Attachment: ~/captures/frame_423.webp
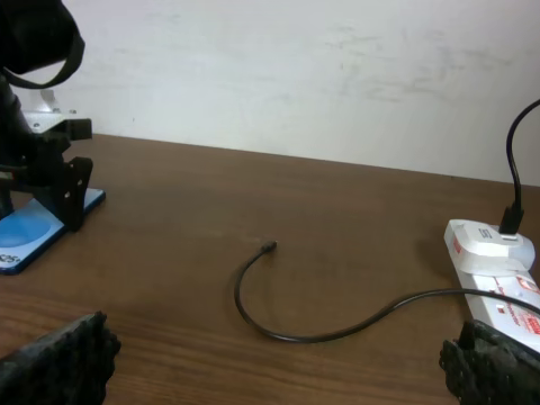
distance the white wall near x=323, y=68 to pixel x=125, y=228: 36.3 centimetres
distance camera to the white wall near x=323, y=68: 55.0 centimetres
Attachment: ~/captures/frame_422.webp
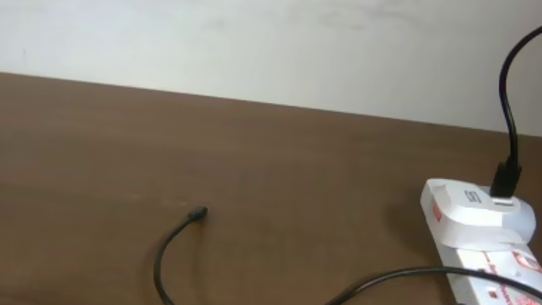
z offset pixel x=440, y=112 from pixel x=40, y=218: 27.0 centimetres
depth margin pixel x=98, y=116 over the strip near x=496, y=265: 18.4 centimetres
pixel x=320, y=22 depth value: 57.9 centimetres
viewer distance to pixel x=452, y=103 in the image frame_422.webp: 62.7 centimetres
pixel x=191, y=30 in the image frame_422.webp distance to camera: 58.6 centimetres
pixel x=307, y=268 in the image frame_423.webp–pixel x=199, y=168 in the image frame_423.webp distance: 27.2 centimetres
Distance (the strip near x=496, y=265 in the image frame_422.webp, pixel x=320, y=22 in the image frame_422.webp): 34.8 centimetres
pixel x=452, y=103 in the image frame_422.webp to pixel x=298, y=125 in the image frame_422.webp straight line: 20.6 centimetres
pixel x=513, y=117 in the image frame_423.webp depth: 53.8 centimetres
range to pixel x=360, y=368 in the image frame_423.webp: 27.6 centimetres
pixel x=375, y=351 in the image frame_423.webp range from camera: 29.0 centimetres
